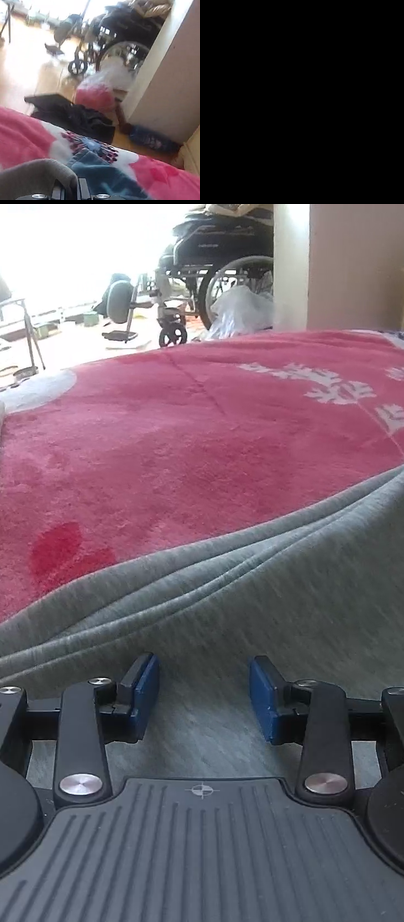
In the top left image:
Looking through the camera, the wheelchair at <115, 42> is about 75.3 in away.
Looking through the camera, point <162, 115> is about 61.9 in away.
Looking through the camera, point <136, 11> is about 69.9 in away.
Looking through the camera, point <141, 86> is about 63.1 in away.
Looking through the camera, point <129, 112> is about 64.5 in away.
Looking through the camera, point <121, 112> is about 69.0 in away.
